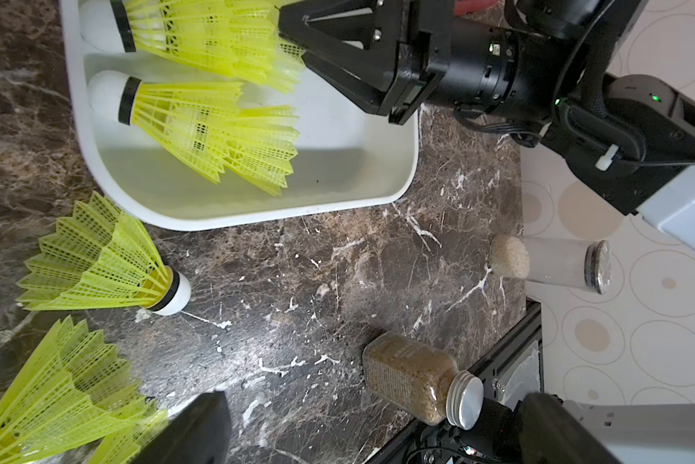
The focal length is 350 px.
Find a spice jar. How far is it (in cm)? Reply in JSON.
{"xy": [411, 374], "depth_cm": 32.4}
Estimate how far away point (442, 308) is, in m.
0.478
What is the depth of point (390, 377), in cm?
34.2
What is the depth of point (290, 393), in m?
0.312
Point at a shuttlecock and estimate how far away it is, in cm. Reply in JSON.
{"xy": [71, 400], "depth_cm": 16.4}
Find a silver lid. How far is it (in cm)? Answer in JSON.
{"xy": [464, 404], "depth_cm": 30.2}
